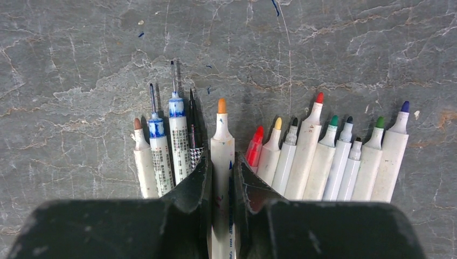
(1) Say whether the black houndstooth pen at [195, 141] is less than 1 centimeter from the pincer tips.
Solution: no
